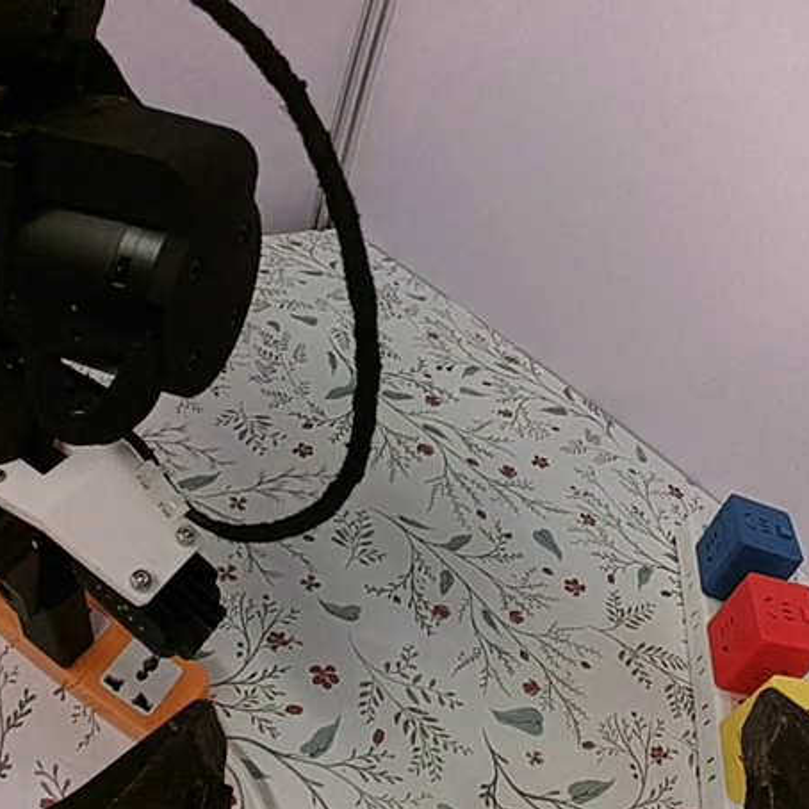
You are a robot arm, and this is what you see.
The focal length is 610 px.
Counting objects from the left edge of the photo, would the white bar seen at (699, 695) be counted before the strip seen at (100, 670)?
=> No.
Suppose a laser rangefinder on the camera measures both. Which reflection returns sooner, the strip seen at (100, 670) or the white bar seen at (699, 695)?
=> The strip.
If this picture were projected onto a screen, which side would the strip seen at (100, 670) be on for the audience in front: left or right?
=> Left.
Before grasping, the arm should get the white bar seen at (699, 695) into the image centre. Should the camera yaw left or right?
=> Right.
